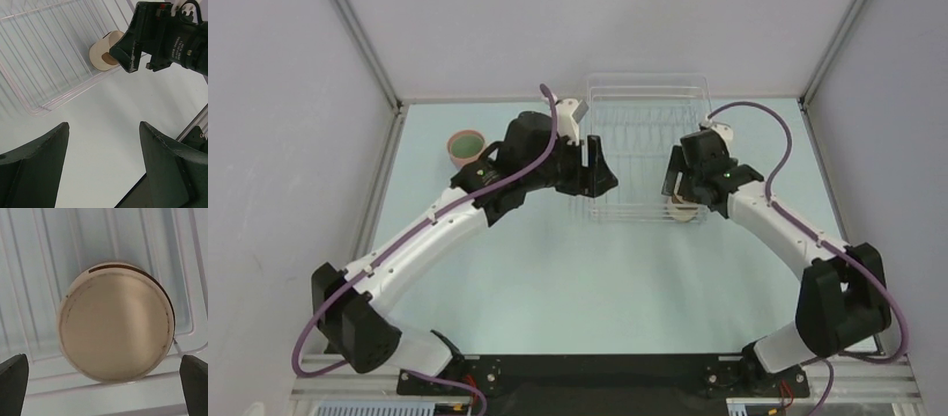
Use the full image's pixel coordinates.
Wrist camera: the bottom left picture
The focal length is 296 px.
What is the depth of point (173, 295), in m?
0.252
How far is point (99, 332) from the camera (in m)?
0.160
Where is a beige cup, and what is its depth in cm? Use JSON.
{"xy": [116, 321], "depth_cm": 15.8}
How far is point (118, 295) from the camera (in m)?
0.156
